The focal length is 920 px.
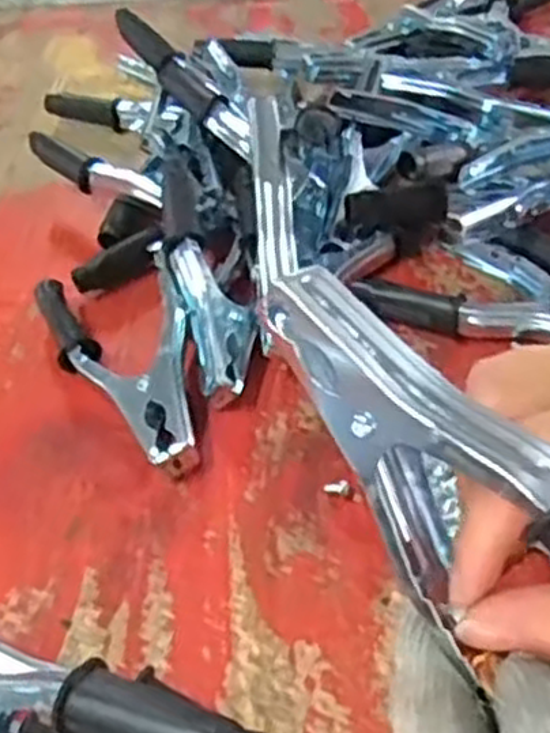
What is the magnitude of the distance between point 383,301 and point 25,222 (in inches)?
10.31

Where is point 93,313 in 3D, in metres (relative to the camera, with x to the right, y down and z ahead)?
(-0.104, -0.032, 0.534)

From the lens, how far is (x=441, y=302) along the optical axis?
0.48m

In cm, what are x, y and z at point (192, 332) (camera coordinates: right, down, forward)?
(-4.2, -1.9, 48.1)

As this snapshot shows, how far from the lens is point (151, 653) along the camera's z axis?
1.277ft

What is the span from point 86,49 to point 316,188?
0.37m

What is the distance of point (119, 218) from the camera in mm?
558

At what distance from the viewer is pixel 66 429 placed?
1.566ft

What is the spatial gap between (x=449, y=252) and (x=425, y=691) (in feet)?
1.13

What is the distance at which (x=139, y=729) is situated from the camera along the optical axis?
0.27 metres

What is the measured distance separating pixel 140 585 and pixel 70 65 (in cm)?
51.6

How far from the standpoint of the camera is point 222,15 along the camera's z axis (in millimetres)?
828

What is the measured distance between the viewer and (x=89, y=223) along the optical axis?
59.8 cm

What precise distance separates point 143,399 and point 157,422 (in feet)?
0.05

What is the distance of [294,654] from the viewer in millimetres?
381

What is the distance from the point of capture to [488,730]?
9.36 inches

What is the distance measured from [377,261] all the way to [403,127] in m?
0.11

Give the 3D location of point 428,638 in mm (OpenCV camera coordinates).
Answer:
(40, 70, 251)
